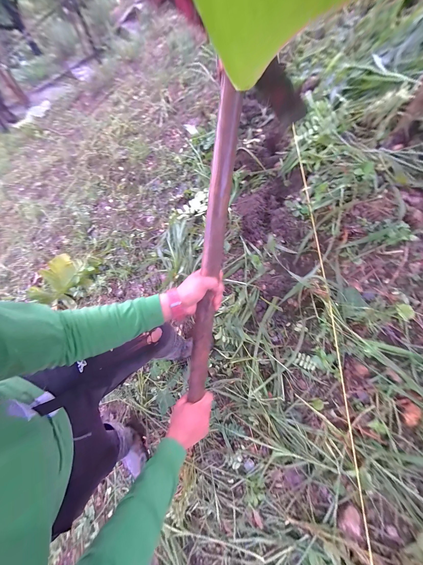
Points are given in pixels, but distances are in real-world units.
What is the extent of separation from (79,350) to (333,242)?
3.134ft

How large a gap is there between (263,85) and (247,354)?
85.3cm

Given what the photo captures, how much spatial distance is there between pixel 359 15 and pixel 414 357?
184.5 cm

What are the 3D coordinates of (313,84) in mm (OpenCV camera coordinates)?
(561, -1086, 1095)

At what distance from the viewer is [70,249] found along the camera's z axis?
1.673 metres

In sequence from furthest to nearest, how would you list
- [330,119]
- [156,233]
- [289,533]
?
[156,233], [330,119], [289,533]

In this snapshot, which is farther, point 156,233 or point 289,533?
point 156,233

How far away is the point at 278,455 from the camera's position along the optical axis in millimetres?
680

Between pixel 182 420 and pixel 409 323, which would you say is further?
pixel 409 323

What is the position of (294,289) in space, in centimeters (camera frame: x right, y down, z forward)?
(34.4, 3.0, 82.7)

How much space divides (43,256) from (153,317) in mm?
2104

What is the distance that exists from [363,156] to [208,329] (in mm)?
1019

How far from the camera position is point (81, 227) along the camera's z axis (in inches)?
65.37

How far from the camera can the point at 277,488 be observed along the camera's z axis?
0.745 meters

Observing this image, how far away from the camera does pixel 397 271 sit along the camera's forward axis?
2.476 ft

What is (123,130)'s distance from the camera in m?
1.835

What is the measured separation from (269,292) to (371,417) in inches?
21.08

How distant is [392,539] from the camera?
59.7 cm

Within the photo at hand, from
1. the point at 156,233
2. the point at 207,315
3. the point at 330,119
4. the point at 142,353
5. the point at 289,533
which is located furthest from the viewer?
the point at 156,233

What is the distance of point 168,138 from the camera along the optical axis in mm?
1571

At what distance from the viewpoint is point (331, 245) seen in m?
0.856

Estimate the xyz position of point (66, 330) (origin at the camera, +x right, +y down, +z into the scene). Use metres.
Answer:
(-0.254, 0.083, 0.349)

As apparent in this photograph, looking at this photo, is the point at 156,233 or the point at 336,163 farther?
the point at 156,233
